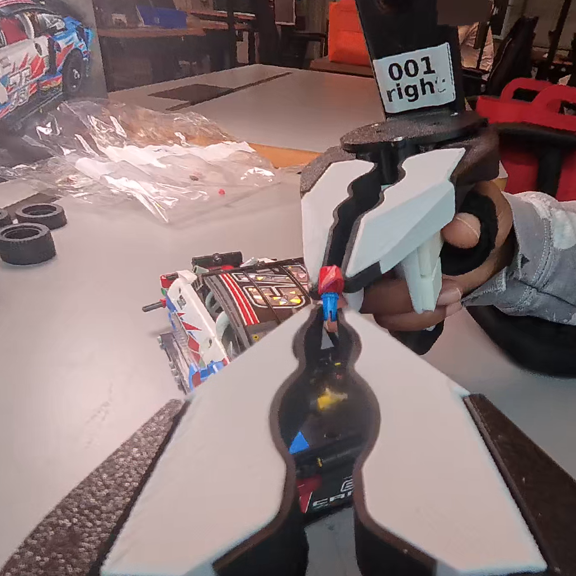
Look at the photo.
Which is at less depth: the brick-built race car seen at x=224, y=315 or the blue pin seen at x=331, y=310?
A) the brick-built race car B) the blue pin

B

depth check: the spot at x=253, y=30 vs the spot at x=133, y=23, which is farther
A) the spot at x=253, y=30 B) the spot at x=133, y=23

A

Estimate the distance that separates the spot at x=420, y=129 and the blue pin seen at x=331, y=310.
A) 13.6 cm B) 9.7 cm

A

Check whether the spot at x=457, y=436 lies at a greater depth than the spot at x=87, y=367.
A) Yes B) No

B

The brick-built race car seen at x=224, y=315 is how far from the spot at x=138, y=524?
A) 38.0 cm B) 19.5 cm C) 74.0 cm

B

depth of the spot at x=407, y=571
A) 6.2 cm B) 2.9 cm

A

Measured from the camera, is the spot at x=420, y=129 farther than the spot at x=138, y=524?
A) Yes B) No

A

